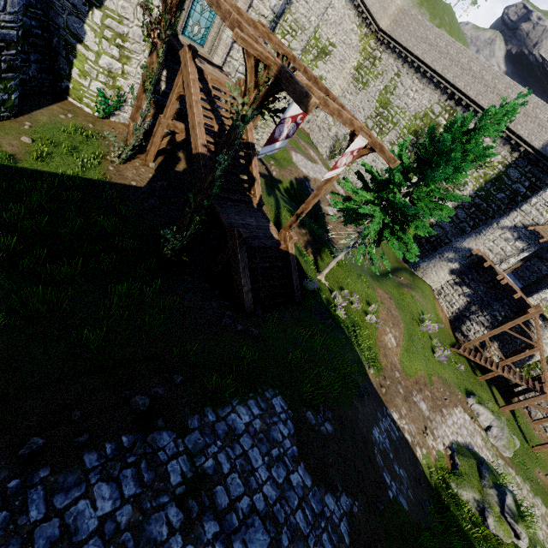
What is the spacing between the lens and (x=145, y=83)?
10.8 meters

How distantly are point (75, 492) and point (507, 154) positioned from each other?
114 ft

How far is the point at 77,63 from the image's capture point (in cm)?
1282

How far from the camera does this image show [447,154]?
10789 millimetres

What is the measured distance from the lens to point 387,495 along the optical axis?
7840mm

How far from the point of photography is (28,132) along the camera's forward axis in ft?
36.2

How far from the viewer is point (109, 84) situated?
44.2 ft

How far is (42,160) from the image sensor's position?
10.6 meters

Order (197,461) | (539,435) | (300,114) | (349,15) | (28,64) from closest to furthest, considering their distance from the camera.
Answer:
(197,461) → (300,114) → (28,64) → (539,435) → (349,15)

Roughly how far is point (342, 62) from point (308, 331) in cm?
3592

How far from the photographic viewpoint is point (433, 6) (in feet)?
198

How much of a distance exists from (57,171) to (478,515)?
23.5m

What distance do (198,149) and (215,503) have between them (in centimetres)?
1135

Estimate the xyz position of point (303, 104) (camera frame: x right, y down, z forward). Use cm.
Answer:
(66, -379, 614)

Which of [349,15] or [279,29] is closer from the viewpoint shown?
[279,29]

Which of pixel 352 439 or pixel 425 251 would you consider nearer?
pixel 352 439

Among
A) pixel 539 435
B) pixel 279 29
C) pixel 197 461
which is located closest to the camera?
pixel 197 461

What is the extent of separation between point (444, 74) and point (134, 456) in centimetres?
3747

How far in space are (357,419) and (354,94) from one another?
123ft

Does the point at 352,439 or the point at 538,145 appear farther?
the point at 538,145

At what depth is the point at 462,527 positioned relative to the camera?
11016 mm

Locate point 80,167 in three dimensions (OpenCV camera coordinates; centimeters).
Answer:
(-813, -449, 1154)

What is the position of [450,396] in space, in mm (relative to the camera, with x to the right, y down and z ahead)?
(11827, 8162, 18328)
